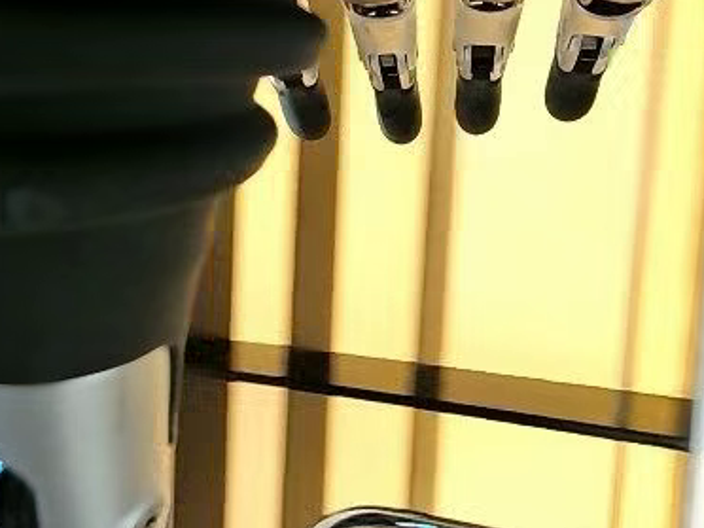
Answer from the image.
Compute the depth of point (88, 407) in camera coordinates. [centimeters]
7.6 cm.
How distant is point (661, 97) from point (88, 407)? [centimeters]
60.8 cm.
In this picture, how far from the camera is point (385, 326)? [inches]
27.2 in.
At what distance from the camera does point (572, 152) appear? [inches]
23.4 in.
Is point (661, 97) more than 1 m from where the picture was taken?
No.
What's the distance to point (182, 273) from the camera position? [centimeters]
7.7 cm.
